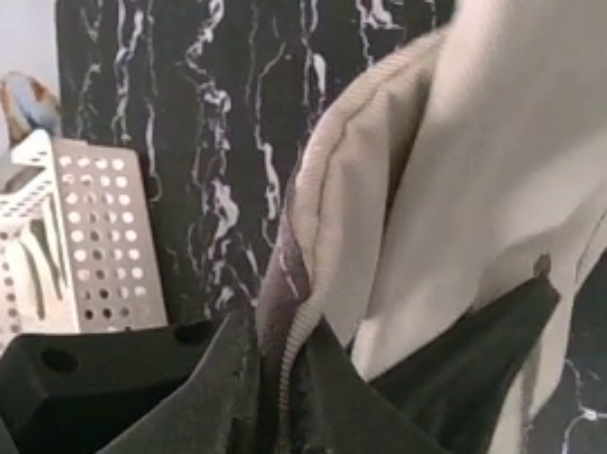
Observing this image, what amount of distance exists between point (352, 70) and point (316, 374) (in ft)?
1.473

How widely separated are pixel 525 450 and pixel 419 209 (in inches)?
13.21

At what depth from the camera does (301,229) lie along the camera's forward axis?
0.131m

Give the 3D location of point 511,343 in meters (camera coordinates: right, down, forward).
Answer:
(0.047, 0.026, 0.200)

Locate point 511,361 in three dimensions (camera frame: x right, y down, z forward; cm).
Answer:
(4.8, 3.1, 20.4)

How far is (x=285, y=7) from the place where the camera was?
1.935ft

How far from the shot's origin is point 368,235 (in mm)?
142

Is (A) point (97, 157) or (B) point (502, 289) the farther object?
(A) point (97, 157)

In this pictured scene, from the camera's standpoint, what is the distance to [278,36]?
595 mm

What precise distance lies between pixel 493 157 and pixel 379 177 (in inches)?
1.23

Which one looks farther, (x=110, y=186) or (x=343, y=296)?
(x=110, y=186)

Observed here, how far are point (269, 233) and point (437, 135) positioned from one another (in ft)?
1.500

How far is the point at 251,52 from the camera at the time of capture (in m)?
0.616

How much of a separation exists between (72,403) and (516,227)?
9.9cm

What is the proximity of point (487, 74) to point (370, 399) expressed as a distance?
66 mm

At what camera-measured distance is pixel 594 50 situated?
0.168 m

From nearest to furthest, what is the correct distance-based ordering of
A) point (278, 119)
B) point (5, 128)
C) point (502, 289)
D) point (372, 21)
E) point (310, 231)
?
point (310, 231) < point (502, 289) < point (372, 21) < point (278, 119) < point (5, 128)

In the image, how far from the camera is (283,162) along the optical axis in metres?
0.591

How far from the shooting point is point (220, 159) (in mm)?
642

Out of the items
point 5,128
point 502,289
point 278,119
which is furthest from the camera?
point 5,128

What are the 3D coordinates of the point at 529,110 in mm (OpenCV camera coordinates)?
(42, -21, 162)

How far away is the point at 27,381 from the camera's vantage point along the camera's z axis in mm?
180

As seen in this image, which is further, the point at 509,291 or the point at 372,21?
the point at 372,21
